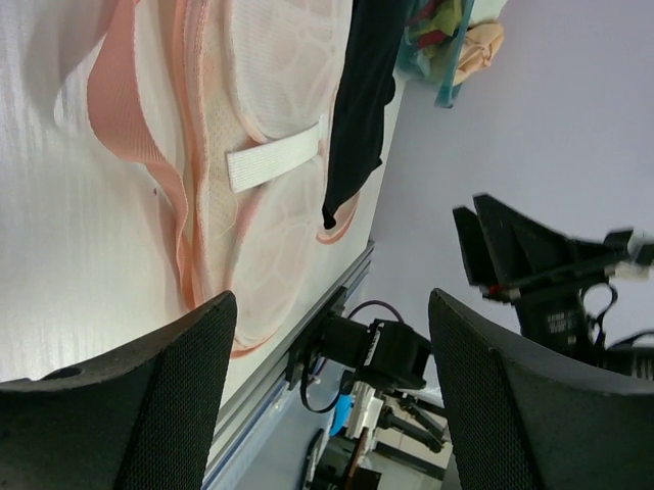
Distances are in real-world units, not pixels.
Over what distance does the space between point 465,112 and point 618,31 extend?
0.243 m

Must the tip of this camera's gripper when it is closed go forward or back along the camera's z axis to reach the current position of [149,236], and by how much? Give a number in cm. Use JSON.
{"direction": "forward", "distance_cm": 4.4}

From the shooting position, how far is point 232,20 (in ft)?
0.533

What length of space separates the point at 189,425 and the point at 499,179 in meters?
0.721

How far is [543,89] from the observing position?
2.155ft

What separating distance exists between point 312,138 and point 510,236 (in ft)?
0.597

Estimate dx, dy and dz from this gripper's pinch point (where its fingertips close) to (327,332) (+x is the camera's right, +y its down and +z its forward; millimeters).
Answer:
(-5, 98, 397)

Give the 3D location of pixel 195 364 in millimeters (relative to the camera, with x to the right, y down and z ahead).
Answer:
(-37, 32, 107)

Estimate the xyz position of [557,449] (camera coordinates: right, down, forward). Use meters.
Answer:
(0.036, 0.032, 0.063)

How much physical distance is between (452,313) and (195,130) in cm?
14.0

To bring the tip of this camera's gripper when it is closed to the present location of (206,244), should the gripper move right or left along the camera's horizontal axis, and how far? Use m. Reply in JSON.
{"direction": "left", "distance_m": 0.064}

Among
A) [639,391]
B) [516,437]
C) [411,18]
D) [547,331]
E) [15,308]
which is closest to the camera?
[639,391]

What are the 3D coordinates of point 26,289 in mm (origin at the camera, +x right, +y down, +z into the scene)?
(-109, 15, 141)

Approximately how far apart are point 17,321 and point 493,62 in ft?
2.409

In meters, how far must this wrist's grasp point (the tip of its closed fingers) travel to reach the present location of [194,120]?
0.102

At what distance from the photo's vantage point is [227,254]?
22.7cm

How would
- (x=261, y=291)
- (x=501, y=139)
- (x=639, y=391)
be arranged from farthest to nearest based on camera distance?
(x=501, y=139) → (x=261, y=291) → (x=639, y=391)

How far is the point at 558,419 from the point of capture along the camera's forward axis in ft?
0.202

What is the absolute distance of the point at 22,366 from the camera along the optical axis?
0.149m

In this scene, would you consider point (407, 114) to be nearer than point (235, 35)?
No

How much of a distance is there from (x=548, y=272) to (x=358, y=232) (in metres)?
0.366

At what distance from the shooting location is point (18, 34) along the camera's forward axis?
0.380ft

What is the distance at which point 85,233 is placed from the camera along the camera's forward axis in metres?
0.157

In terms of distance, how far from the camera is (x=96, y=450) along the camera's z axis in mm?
64

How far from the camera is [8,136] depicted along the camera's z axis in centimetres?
12.1

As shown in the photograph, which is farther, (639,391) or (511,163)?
(511,163)

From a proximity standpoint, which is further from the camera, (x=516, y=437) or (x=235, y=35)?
(x=235, y=35)
